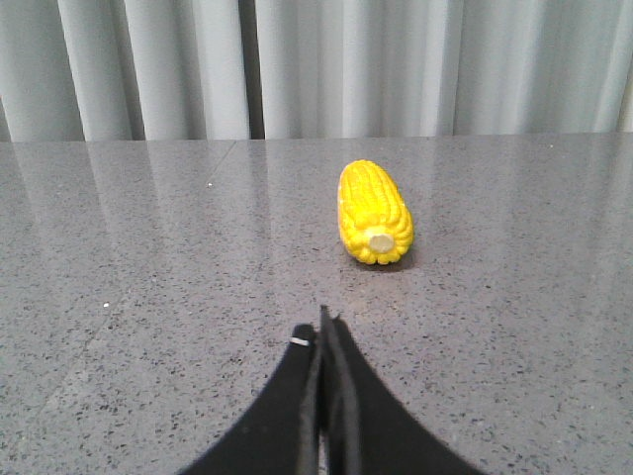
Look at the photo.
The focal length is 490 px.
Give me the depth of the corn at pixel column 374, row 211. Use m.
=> Roughly 0.329 metres.
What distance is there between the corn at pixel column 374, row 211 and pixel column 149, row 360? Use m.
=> About 0.167 metres.
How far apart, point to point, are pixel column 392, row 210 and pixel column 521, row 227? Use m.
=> Around 0.139 metres, point to point.
